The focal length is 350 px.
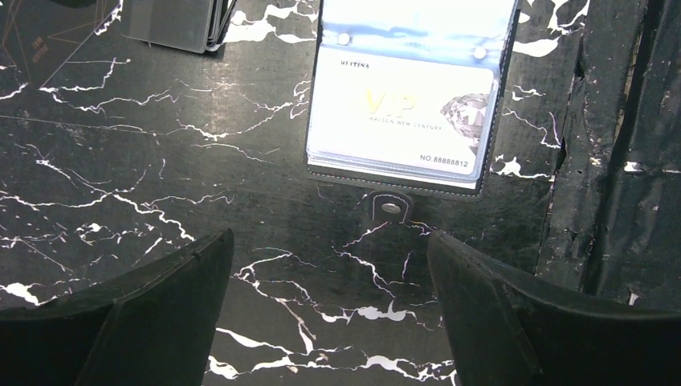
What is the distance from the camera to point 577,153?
18.9 centimetres

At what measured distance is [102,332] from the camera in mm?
66

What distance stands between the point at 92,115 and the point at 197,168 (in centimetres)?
8.0

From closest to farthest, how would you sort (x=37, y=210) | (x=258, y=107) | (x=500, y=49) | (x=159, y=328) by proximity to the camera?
(x=159, y=328)
(x=500, y=49)
(x=258, y=107)
(x=37, y=210)

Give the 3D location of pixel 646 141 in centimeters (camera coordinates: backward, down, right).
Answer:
(-18.2, -2.9, 16.6)

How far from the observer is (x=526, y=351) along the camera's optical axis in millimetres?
73

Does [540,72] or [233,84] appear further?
[233,84]

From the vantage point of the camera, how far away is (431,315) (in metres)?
0.210

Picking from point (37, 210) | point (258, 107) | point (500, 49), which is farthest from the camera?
point (37, 210)

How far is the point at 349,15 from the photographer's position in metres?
0.183

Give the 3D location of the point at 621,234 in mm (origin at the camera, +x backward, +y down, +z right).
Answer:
(-191, 21, 160)

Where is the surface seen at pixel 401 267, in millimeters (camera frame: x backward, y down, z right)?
(-208, 42, 40)

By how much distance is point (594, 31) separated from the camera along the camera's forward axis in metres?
0.178

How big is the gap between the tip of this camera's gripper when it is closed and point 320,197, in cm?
6.2

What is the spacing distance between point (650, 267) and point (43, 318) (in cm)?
26.0

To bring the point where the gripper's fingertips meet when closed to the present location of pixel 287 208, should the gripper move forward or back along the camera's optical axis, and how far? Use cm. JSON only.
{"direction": "forward", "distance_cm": 6.4}

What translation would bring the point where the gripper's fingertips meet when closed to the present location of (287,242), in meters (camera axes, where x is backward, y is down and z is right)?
(-0.067, 0.011, -0.026)

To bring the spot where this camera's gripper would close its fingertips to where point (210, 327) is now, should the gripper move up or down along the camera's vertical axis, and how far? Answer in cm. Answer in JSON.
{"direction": "down", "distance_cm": 2.9}

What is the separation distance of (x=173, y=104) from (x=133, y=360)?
0.578ft

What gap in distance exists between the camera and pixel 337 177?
0.203 meters

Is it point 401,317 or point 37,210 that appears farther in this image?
point 37,210

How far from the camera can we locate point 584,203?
0.193 meters

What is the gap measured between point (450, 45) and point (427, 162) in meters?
0.061

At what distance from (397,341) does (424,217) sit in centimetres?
8.0

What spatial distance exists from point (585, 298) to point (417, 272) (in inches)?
5.19

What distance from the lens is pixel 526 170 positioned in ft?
0.622
